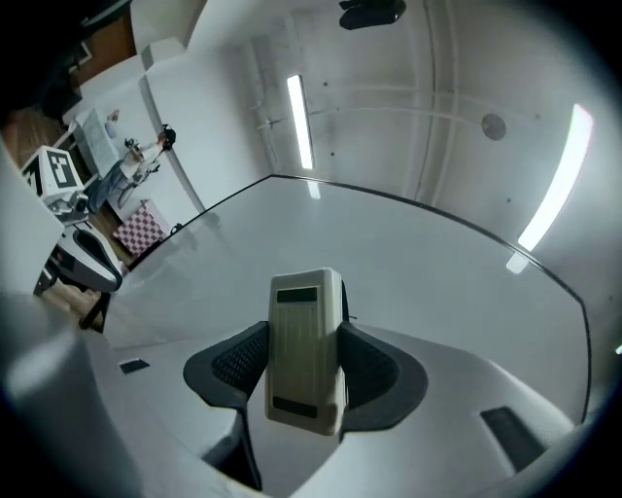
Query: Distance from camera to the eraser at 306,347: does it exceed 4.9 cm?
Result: Yes
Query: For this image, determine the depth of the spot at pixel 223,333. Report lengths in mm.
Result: About 169 mm
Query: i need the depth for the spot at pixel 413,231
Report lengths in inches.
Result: About 9.2 in
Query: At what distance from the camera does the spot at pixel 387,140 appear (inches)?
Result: About 61.9 in
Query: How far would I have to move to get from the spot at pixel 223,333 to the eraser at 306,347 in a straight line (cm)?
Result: About 15.8 cm
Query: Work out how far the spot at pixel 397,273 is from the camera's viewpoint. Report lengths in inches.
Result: About 7.3 in
